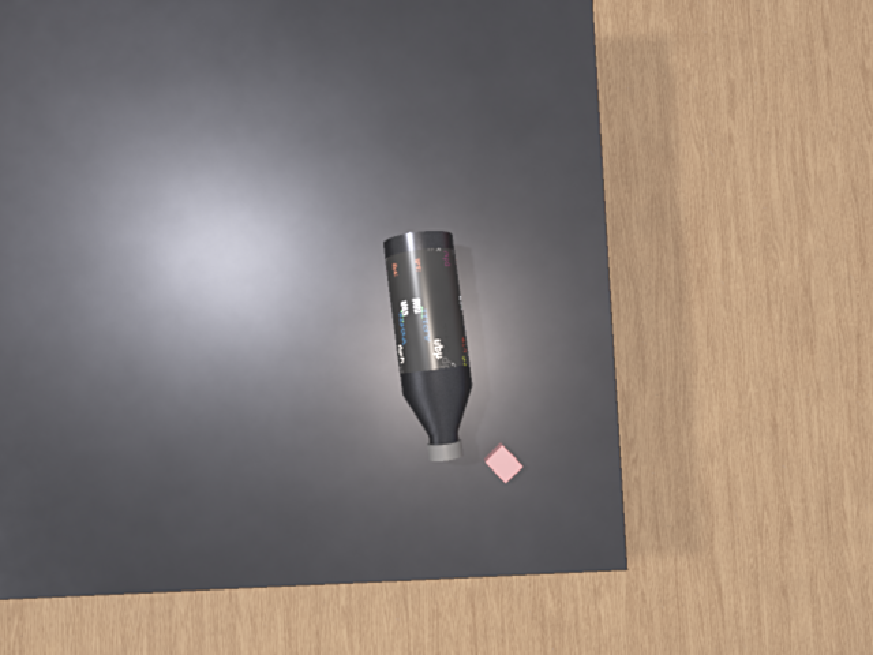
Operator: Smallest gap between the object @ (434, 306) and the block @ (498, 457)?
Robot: About 2.5 centimetres.
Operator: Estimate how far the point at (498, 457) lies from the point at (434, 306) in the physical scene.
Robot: About 15.0 centimetres.
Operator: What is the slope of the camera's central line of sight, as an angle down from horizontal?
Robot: About 87 degrees.
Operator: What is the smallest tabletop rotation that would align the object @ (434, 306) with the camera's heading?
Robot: About 7 degrees.
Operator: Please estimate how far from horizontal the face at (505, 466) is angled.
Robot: About 0 degrees.
